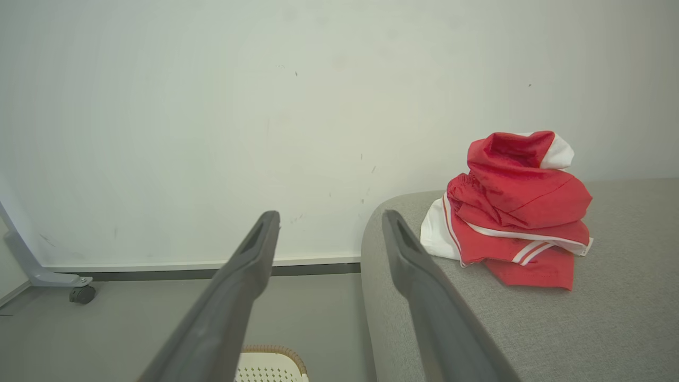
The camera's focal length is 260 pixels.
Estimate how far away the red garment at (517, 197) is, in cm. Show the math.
Actual size ≈ 17.1 cm
Opposite edges: (514, 284), (520, 135)
Size in pixels = sqrt((520 - 514)^2 + (284 - 135)^2) = 149 px
Distance from the camera = focal length * actual size / size in pixels = 260 * 17.1 / 149 = 29.8 cm
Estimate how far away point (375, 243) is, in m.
0.499
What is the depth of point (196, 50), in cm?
57.8
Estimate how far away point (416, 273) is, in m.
0.082
